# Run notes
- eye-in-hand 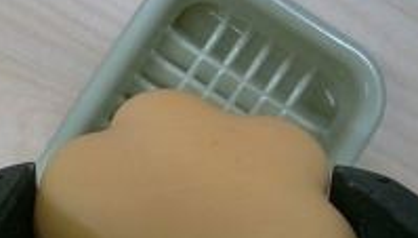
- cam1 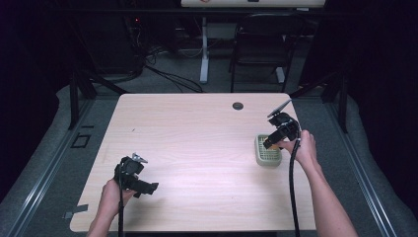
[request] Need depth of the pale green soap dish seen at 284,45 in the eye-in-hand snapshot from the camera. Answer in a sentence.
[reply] Measured from the camera, the pale green soap dish seen at 284,45 in the eye-in-hand snapshot is 16.6 cm away.
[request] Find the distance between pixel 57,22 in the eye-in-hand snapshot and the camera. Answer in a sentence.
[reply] The scene depth at pixel 57,22 in the eye-in-hand snapshot is 18.2 cm.
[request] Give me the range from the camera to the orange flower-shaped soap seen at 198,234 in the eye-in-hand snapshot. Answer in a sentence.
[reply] The distance from the camera to the orange flower-shaped soap seen at 198,234 in the eye-in-hand snapshot is 7.1 cm.
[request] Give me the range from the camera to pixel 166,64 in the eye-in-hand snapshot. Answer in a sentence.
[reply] Pixel 166,64 in the eye-in-hand snapshot appears at a camera distance of 16.8 cm.
